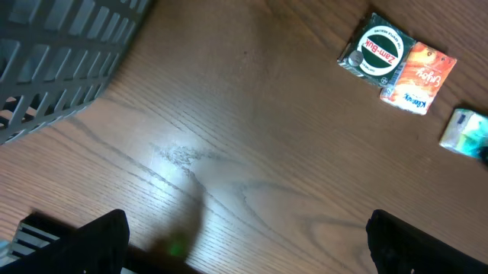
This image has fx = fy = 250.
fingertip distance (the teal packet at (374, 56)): 28cm.
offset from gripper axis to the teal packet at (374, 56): 15cm to the right; 3cm up.
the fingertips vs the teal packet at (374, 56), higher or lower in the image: Lower.
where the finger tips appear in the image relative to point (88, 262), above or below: Above.
